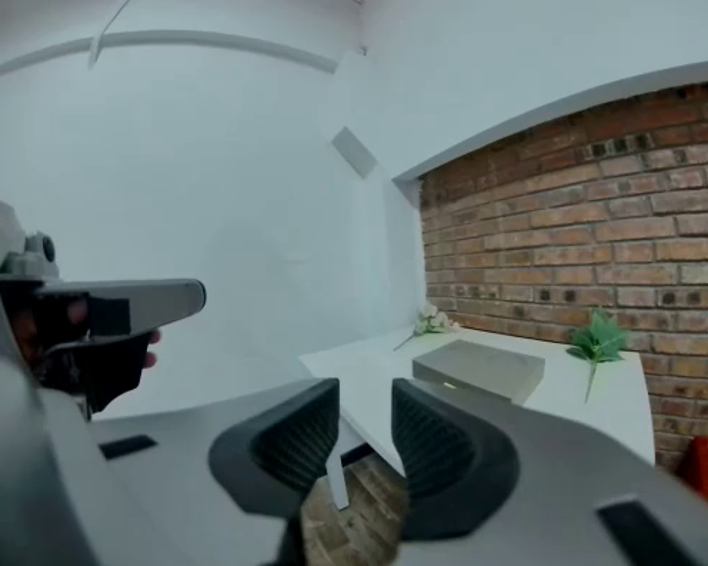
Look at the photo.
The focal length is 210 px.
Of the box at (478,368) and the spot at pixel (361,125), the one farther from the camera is the spot at pixel (361,125).
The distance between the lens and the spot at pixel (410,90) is 69.2 centimeters.
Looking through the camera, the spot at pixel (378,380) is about 48.2 centimeters away.
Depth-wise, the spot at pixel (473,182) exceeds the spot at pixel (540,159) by 22.4 centimeters.
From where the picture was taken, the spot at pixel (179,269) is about 62.0 centimeters away.
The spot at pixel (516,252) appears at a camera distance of 59.8 centimeters.
